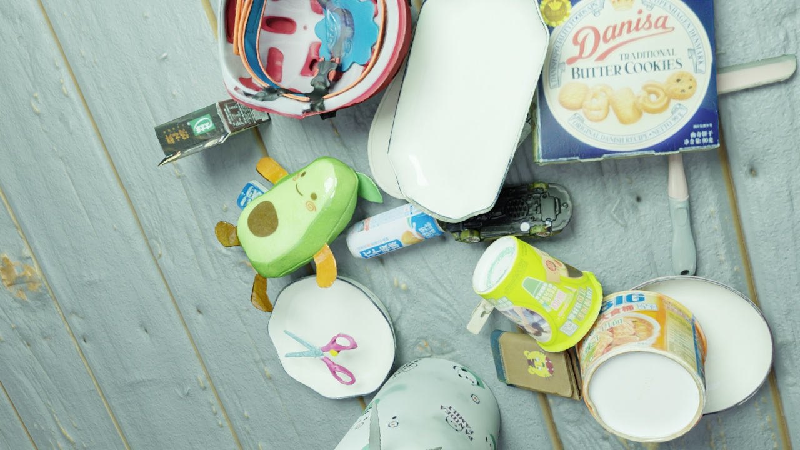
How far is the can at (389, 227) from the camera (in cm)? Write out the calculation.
Edges: (348, 248), (435, 219)
True size parallel to the image plane ≈ 12.4 cm
Apparent size = √((435 - 348)² + (248 - 219)²) = 92 px
Focal length ≈ 570 px
Distance from the camera = focal length · true size / apparent size = 570 · 12.4 / 92 = 76.8 cm
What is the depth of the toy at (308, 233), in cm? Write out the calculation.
Edges: (345, 163), (252, 303)
True size parallel to the image plane ≈ 22.6 cm
Apparent size = √((345 - 252)² + (303 - 163)²) = 168 px
Distance from the camera = focal length · true size / apparent size = 570 · 22.6 / 168 = 76.7 cm
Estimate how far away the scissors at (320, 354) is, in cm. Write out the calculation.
Edges: (284, 331), (354, 382)
True size parallel to the image plane ≈ 12.9 cm
Apparent size = √((354 - 284)² + (382 - 331)²) = 87 px
Distance from the camera = focal length · true size / apparent size = 570 · 12.9 / 87 = 84.5 cm
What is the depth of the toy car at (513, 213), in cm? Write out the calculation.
Edges: (438, 222), (572, 210)
True size parallel to the image plane ≈ 16.8 cm
Apparent size = √((572 - 438)² + (222 - 210)²) = 135 px
Distance from the camera = focal length · true size / apparent size = 570 · 16.8 / 135 = 70.9 cm
